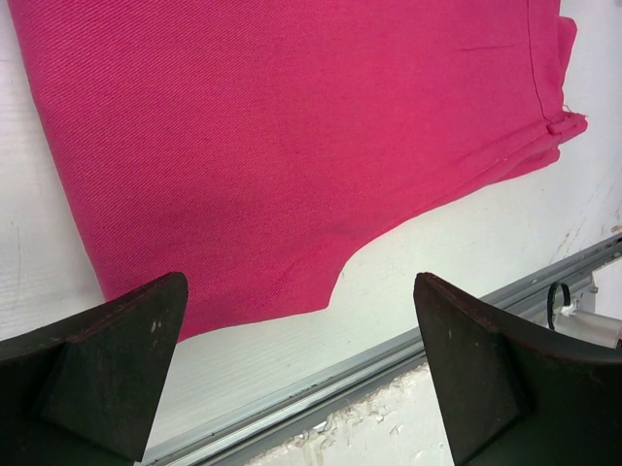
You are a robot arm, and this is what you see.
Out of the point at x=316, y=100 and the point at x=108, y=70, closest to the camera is the point at x=108, y=70.
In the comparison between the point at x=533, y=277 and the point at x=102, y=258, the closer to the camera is the point at x=102, y=258.
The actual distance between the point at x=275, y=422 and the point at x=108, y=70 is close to 10.2 in.
